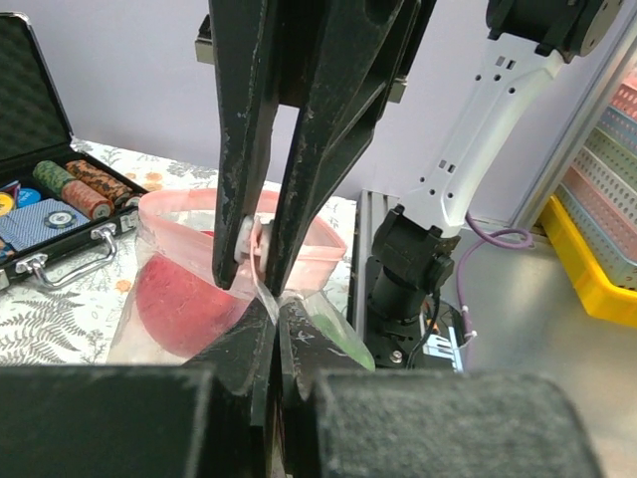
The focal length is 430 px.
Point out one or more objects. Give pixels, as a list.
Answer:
- pink-red zipper (193, 207)

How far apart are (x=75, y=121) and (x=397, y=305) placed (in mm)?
706

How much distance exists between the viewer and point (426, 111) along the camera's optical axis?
739mm

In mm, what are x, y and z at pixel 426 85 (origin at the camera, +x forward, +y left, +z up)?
(714, -174, 251)

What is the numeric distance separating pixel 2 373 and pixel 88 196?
2.029 ft

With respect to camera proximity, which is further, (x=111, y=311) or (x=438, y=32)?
(x=438, y=32)

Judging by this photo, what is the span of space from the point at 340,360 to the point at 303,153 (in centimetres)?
5.3

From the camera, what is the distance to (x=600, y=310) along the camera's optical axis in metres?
0.639

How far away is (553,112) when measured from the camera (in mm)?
713

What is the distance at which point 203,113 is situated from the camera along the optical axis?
77.1 cm

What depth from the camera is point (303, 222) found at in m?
0.117

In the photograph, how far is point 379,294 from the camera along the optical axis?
541 millimetres

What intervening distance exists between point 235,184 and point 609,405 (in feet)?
1.918

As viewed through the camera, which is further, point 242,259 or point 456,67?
point 456,67

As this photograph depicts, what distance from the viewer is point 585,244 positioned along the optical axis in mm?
696

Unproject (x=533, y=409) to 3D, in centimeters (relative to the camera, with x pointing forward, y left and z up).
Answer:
(3.3, -1.6, -1.3)

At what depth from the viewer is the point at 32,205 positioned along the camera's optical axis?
1.812 feet

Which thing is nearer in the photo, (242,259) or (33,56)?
(242,259)
